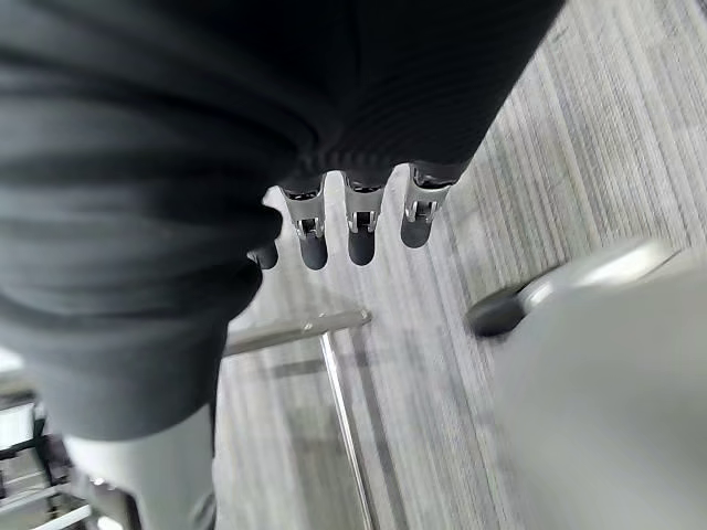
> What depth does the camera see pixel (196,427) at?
Roughly 7.4cm.
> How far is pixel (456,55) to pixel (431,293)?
Around 58.4cm.
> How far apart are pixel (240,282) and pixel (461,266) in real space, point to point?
Straight line: 56.9cm.
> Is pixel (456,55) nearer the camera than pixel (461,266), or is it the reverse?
pixel (456,55)
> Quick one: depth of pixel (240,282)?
The depth is 6.8cm.
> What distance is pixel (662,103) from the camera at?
Pixel (662,103) sits about 42.9cm away.
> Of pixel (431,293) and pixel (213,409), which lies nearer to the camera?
Pixel (213,409) is closer.
